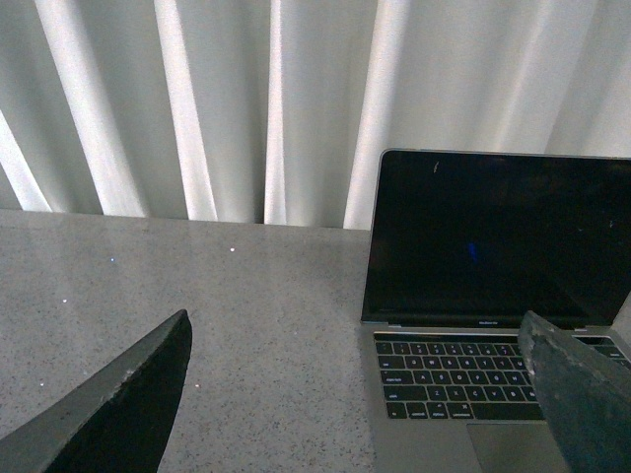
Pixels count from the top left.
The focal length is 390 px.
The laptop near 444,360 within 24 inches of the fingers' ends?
Yes
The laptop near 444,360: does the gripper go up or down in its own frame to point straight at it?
Down
